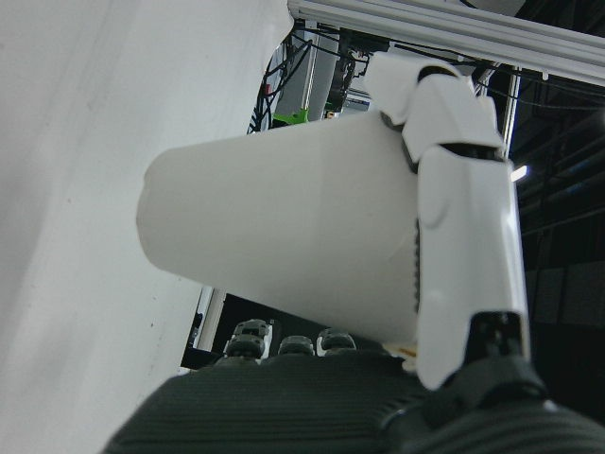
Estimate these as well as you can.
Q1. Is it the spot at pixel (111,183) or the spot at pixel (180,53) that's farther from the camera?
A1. The spot at pixel (180,53).

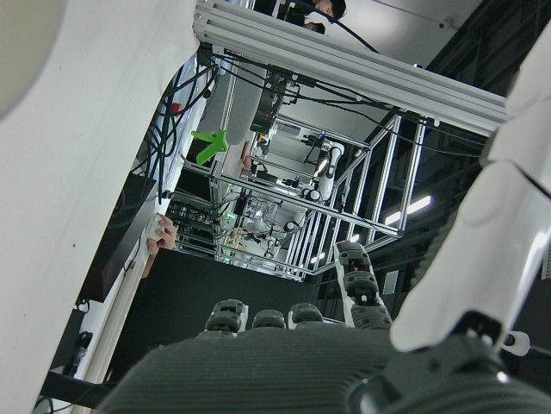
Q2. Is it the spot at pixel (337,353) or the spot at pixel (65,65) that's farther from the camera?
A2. The spot at pixel (65,65).

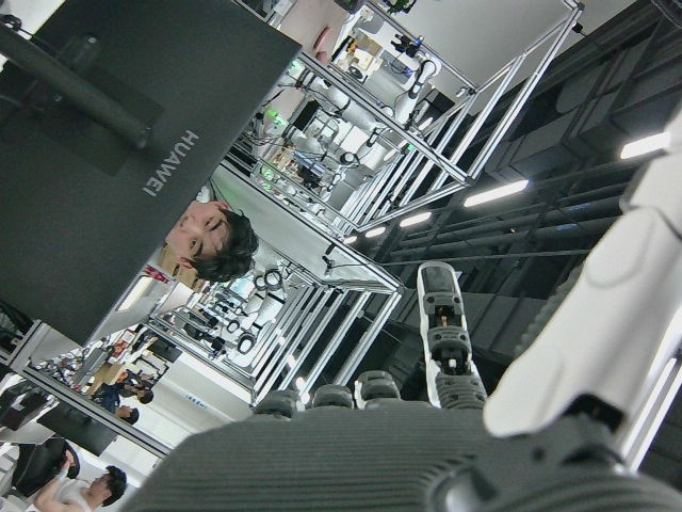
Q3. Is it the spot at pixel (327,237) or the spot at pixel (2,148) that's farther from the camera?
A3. The spot at pixel (327,237).

